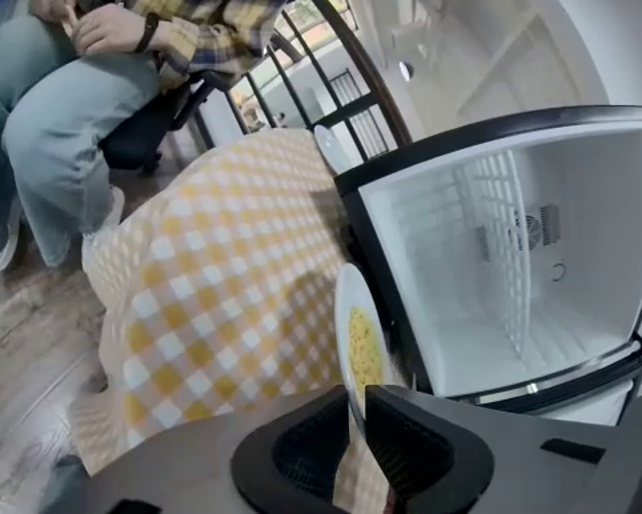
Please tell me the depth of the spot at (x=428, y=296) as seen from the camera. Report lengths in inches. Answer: 16.5
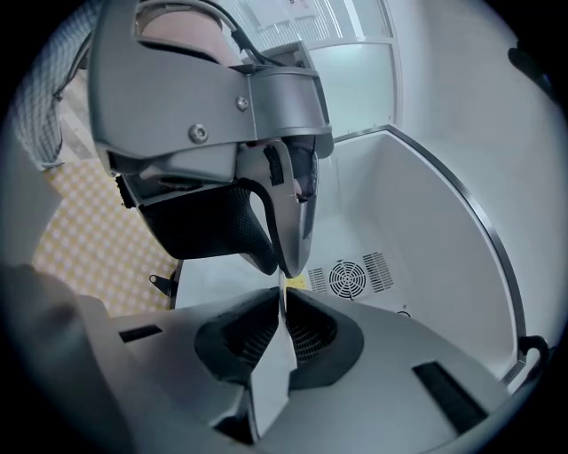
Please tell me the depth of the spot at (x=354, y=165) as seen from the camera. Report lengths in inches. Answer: 9.2
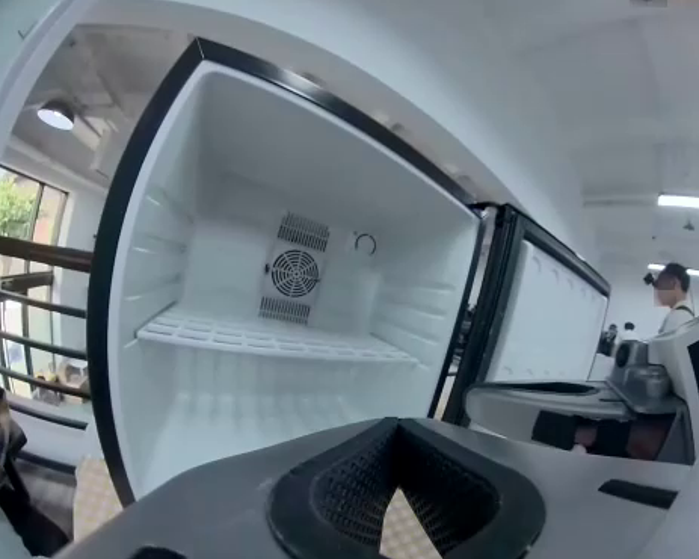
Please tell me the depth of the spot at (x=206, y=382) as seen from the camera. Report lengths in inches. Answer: 13.7
